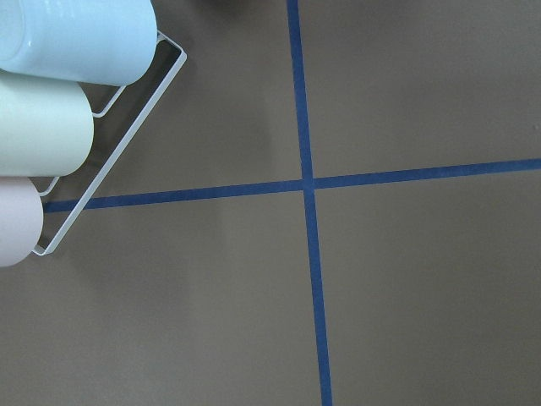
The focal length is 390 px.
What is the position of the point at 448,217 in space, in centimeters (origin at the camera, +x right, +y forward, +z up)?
(16.2, 35.8, -1.1)

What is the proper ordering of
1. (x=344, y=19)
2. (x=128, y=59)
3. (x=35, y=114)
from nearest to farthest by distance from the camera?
(x=35, y=114), (x=128, y=59), (x=344, y=19)

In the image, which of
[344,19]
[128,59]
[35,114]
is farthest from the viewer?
[344,19]

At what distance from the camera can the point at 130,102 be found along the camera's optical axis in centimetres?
36.0

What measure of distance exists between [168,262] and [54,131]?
0.526ft

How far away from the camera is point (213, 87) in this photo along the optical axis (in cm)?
35.9

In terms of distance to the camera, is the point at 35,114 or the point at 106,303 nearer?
the point at 35,114

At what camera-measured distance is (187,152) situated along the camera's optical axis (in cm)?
36.2

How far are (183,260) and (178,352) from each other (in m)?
0.088

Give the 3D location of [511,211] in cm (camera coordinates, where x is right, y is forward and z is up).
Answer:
(21.8, 35.6, -0.5)

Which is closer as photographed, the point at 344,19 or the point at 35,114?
the point at 35,114

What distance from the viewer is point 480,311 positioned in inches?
14.20

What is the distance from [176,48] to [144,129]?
0.257 feet

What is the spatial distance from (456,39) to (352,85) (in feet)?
0.327

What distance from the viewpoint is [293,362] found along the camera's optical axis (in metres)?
0.368

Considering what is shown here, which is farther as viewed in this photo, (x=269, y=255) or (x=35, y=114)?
(x=269, y=255)

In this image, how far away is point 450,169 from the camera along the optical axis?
356mm

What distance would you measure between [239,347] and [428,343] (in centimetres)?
17.5

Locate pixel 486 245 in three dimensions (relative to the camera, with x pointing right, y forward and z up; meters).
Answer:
(0.196, 0.358, -0.037)

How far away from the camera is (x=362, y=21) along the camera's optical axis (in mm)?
352

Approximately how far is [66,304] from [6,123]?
0.209 m

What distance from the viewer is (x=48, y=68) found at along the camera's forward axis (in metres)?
0.227

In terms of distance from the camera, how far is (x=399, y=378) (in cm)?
36.6
